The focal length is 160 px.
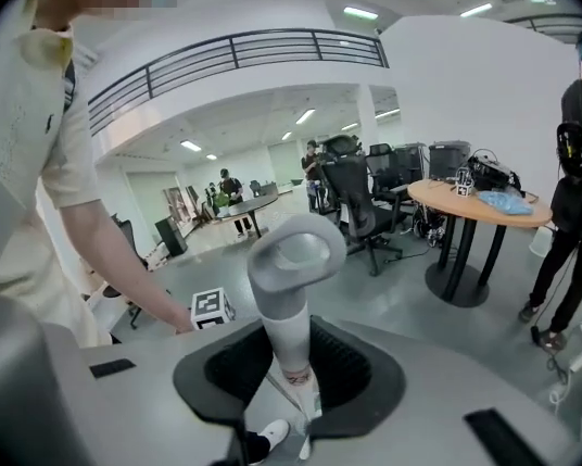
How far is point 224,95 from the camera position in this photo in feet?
7.051

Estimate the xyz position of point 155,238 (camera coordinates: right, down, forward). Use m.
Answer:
(-3.738, 0.131, 3.814)

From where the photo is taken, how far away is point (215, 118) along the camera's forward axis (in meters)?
3.180

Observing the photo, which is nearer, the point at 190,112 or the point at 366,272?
the point at 366,272

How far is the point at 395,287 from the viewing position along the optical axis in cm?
122.4

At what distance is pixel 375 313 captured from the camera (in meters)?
1.074

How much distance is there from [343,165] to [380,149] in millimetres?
1668

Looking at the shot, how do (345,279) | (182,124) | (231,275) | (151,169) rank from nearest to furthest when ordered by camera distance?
(345,279)
(231,275)
(182,124)
(151,169)

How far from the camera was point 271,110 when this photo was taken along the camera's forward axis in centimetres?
355.2

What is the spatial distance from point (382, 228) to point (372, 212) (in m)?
0.189

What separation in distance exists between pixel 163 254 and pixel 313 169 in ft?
14.479

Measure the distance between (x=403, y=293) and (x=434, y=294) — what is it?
10.41 inches

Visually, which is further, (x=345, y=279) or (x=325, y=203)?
(x=325, y=203)

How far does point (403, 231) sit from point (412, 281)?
3.092 feet

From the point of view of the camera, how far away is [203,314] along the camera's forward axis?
26.6 centimetres

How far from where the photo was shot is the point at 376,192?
87.62 inches

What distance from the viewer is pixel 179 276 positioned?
2463 mm

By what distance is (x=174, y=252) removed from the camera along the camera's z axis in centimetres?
417.1

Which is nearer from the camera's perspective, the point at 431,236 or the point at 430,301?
the point at 430,301

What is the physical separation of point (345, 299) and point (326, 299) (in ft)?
0.541

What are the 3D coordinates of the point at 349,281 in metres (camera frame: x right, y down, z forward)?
(0.537, 0.451, 1.439)

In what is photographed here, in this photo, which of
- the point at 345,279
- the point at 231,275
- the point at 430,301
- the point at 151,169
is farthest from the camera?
the point at 151,169

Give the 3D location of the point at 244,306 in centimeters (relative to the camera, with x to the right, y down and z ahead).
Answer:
(-45.1, 72.0, 149.2)
